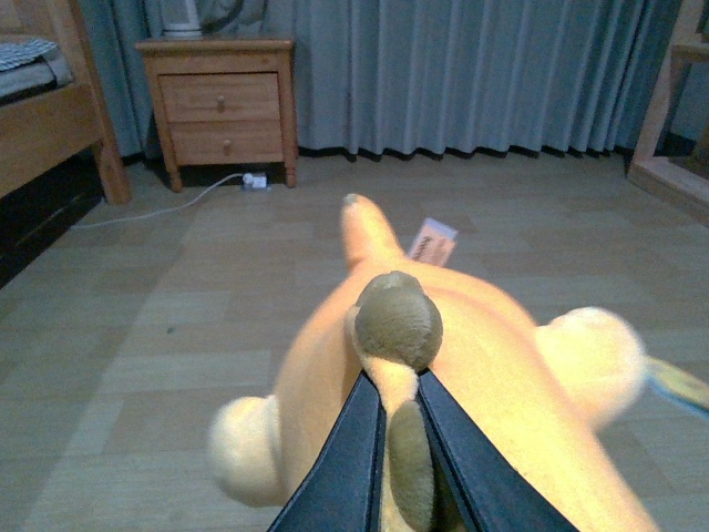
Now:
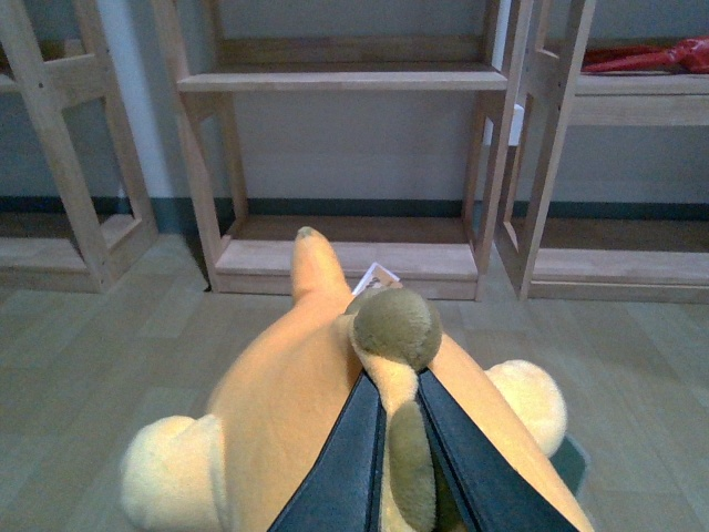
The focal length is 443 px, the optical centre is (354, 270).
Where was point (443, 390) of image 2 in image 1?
on the gripper
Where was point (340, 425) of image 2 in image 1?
on the gripper
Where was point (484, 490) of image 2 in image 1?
on the gripper
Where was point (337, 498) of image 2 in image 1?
on the gripper
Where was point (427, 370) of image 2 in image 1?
on the gripper
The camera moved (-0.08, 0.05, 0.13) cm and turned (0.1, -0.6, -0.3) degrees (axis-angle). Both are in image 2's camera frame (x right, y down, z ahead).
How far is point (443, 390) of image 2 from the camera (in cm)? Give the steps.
Match in image 1: it moves with the camera, so can't triangulate
Depth by eye ≈ 8.8 cm
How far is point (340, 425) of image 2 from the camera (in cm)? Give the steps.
Match in image 1: it moves with the camera, so can't triangulate
Depth by eye ≈ 7.7 cm
